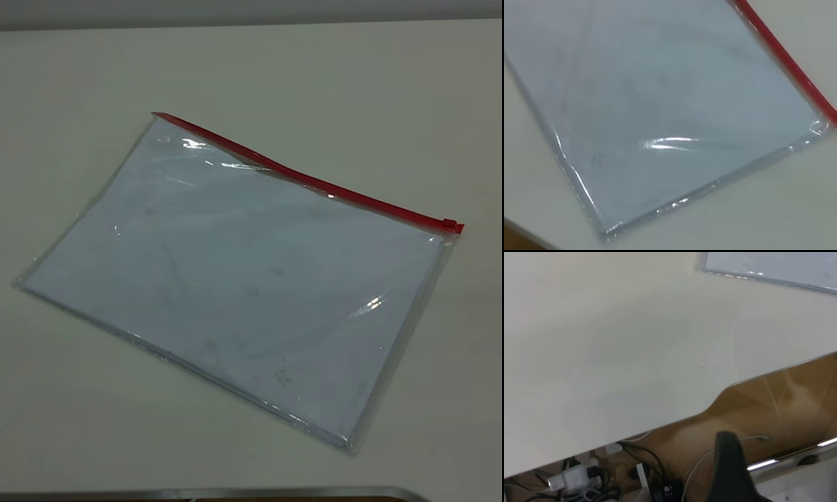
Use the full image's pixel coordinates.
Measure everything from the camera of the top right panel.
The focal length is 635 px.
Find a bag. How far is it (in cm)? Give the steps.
Pixel: (653, 84)
Edge pixels: (538, 119), (748, 3)
Apparent span = √((748 - 538)² + (119 - 3)²) = 240 px
Physical span ≈ 23.1 cm
Distance = focal length × physical span / apparent span = 635 × 23.1 / 240 = 61.1 cm
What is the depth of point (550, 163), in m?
0.53
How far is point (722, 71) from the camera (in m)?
0.58
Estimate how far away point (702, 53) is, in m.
0.59
